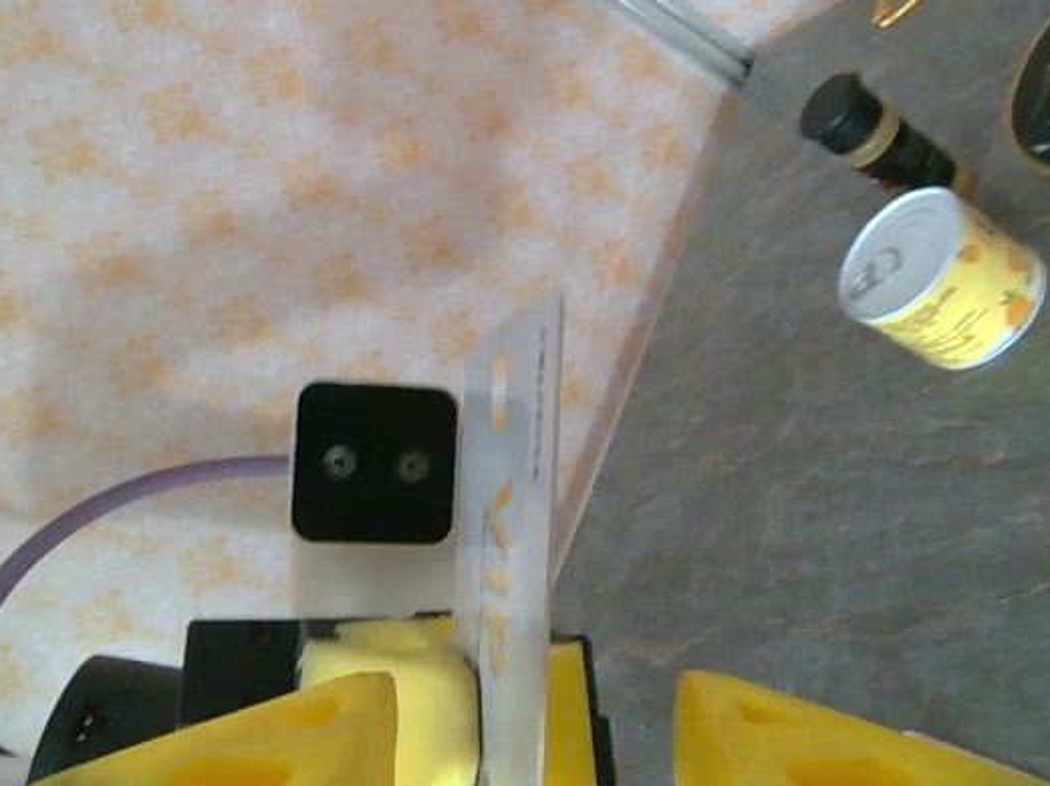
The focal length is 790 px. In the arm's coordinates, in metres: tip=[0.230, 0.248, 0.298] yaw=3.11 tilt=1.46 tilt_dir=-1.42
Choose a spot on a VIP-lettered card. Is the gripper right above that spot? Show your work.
VIP-lettered card: pixel (510, 522)
Going straight down, the gripper lands at: (539, 708)
Error right in the image ≈ 0.003 m
Error up in the image ≈ 0.025 m
Image right, in the arm's axes = (cos(yaw), sin(yaw)) = (cos(3.11), sin(3.11)) = (-1.000, 0.032)
Image up, in the arm's axes = (-sin(yaw), cos(yaw)) = (-0.032, -1.000)
Move = error right × image right + error up × image up = 0.003 × (-1.000, 0.032) + 0.025 × (-0.032, -1.000) = (-0.004, -0.025) m
Target = tip + move = (0.230, 0.248) + (-0.004, -0.025) = (0.226, 0.223) m
Length of the move = √((-0.004)² + (-0.025)²) = 0.025 m
Lined up (within 0.02 m)? 0.025 ≥ 0.02, so no
